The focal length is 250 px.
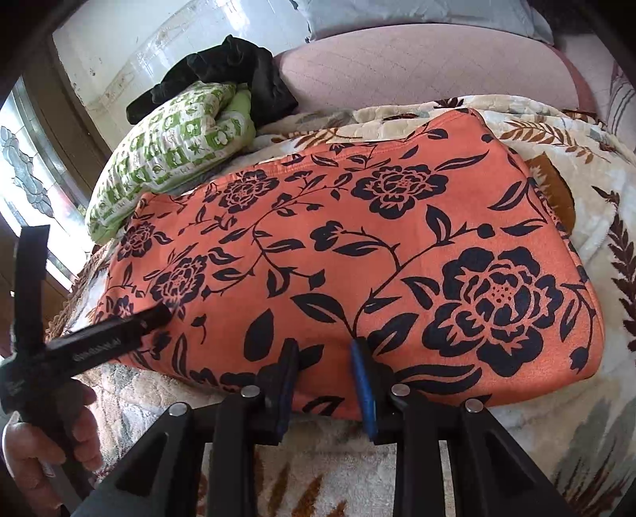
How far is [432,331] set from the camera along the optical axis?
10.9 cm

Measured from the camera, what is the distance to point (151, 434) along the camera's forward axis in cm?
5.1

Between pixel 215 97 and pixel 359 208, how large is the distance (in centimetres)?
40.5

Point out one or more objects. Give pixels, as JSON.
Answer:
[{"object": "fluffy leaf-pattern blanket", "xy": [588, 167]}]

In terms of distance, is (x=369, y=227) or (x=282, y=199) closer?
(x=369, y=227)

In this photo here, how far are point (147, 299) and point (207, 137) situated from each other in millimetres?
282

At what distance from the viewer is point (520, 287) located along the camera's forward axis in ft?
0.309

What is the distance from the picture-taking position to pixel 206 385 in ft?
0.436

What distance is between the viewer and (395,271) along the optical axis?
135mm

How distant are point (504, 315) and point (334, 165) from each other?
0.217 m

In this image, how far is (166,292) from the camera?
197 millimetres

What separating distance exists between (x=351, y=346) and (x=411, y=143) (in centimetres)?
21.2

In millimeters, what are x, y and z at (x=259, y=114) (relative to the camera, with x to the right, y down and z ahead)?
(-123, -322, 384)

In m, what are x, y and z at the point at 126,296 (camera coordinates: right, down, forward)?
(-0.229, 0.019, 0.217)

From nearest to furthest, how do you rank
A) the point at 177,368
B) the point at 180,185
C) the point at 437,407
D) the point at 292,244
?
the point at 437,407 < the point at 177,368 < the point at 292,244 < the point at 180,185

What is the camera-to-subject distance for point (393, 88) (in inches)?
12.44

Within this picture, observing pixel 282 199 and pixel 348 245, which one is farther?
pixel 282 199

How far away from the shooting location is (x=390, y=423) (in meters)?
0.067
